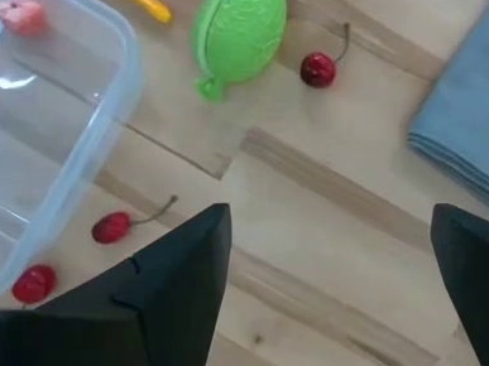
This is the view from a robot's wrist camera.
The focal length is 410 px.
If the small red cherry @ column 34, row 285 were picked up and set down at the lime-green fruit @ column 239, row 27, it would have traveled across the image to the right.
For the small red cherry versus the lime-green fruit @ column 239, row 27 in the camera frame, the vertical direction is down.
